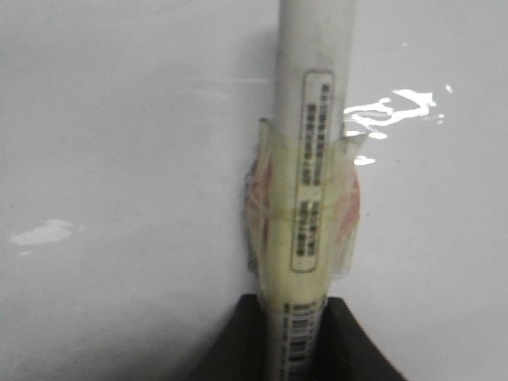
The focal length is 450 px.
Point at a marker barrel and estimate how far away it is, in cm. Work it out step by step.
Position in the image: (307, 221)
Opposite edges: (269, 204), (335, 209)
Apparent span = sqrt((335 - 269)**2 + (209 - 204)**2) = 66 px
Real span ~ 1.4 cm
Distance = focal length * real span / apparent span = 450 * 1.4 / 66 = 9.5 cm
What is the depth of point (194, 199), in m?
0.12
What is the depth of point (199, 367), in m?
0.08
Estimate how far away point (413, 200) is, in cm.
12.7
